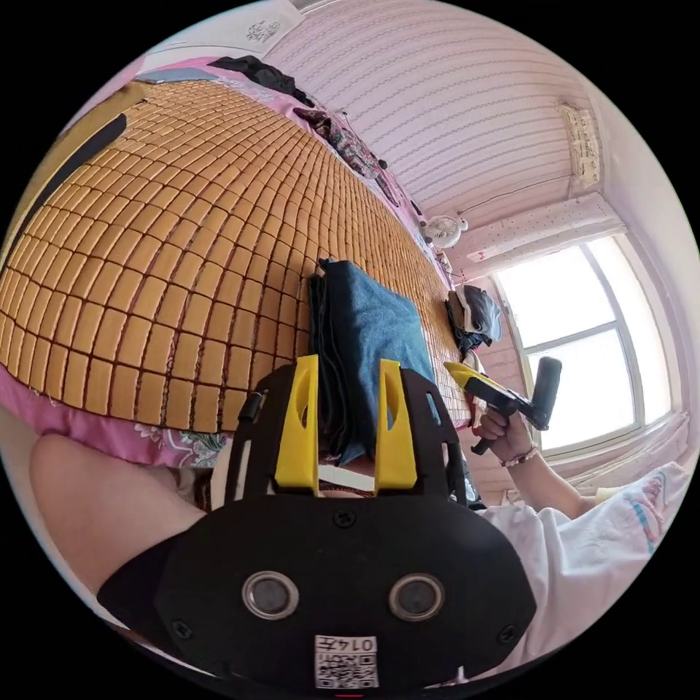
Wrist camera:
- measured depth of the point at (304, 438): 2.9 inches
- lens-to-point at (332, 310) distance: 8.7 inches
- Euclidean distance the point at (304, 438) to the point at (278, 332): 6.1 inches
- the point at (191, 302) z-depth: 5.6 inches
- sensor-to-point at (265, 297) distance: 8.0 inches
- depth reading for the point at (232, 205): 7.2 inches
